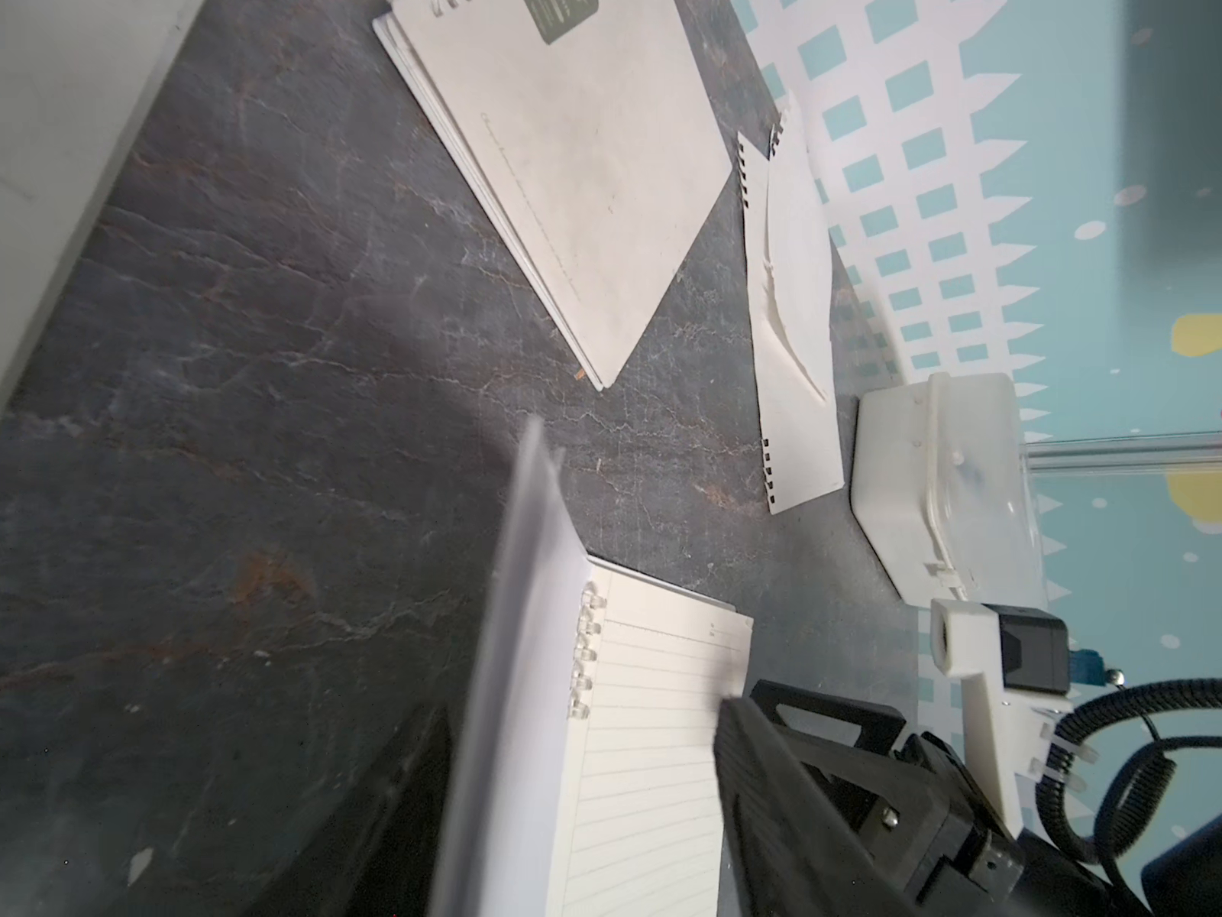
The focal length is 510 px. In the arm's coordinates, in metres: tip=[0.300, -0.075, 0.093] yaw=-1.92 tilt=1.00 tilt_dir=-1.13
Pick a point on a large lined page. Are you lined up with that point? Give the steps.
Large lined page: pixel (636, 861)
Spot straight below the gripper: (366, 664)
Error right in the picture: about 0.135 m
Error up in the picture: about -0.101 m
Picture right, in the arm's axes = (cos(yaw), sin(yaw)) = (cos(-1.92), sin(-1.92)) = (-0.342, -0.940)
Picture up, in the arm's axes = (-sin(yaw), cos(yaw)) = (0.940, -0.342)
Move = error right * picture right + error up * picture up = 0.135 * (-0.342, -0.940) + (-0.101) * (0.940, -0.342) = (-0.141, -0.092) m
Target = tip + move = (0.300, -0.075) + (-0.141, -0.092) = (0.159, -0.167) m
Distance to move = sqrt((-0.141)^2 + (-0.092)^2) = 0.168 m
Lined up (within 0.02 m)? 0.168 >= 0.02, so no
